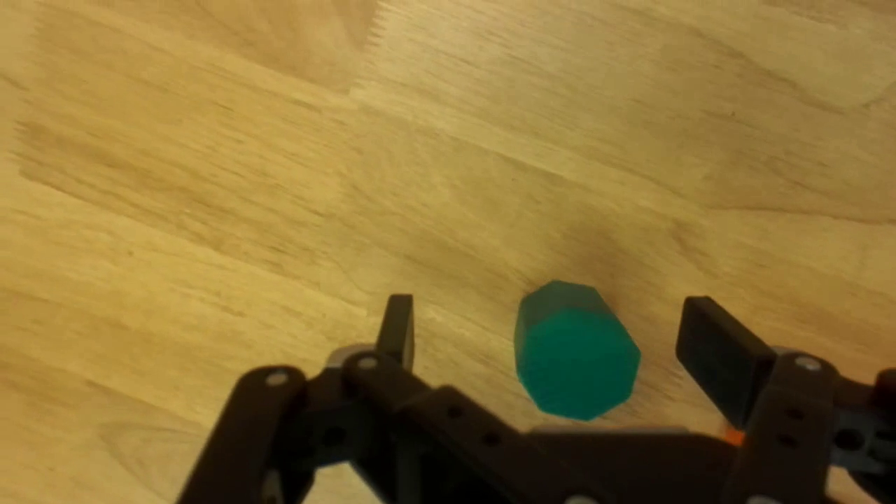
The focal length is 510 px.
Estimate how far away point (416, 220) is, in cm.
19.9
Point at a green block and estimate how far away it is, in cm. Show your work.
Pixel: (574, 345)
Edges: (522, 384), (618, 319)
Span in the image = √((618 - 522)² + (384 - 319)²) = 116 px
Actual span ≈ 3.7 cm
Distance from the camera = focal length · actual span / span in the image = 510 · 3.7 / 116 = 16.3 cm
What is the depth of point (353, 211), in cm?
20.1
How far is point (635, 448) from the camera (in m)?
0.092
